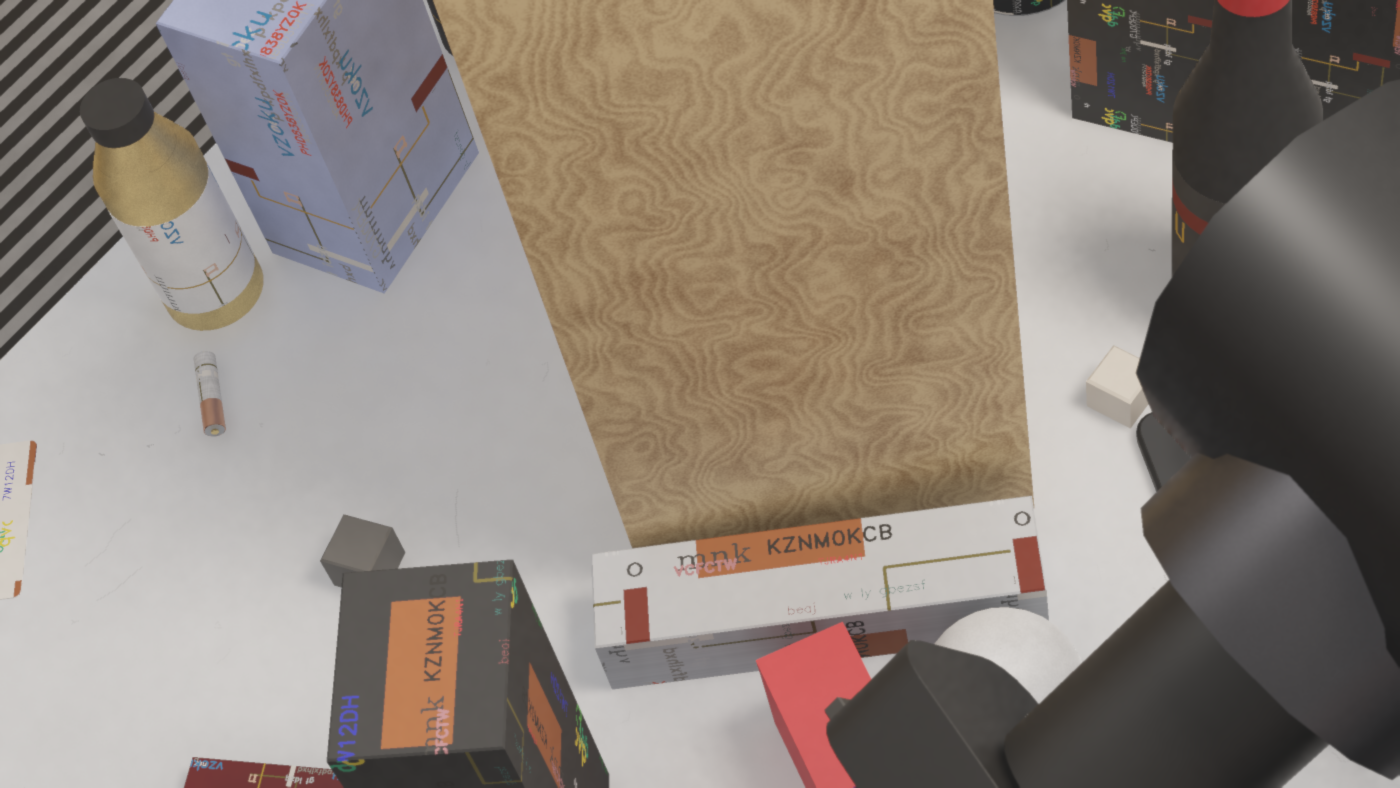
1. For the log: distance between the box at [810, 589] and the battery at [209, 393]? Measure in centimetres. Roughly is fine. Just the number.
32
2. Quick one: depth of point [363, 265]? Measure in centimetres. Roughly is fine. Just the number.
118
3. Is the battery at [209, 393] at less than 49 cm from the camera? Answer yes or no.
no
4. Find the depth of point [572, 534]. Measure in centimetres. Roughly is fine. Just the number.
110
5. Check whether the distance from the camera to the box at [810, 589] is below 72 cm. Answer yes or no.
no
6. Which lies at a shorter distance from the camera: the cube at [1116, 388] or point [358, 603]?
point [358, 603]
7. From the camera, how far is point [123, 187]? Measure in centimetres. Roughly is fine. Just the number.
111
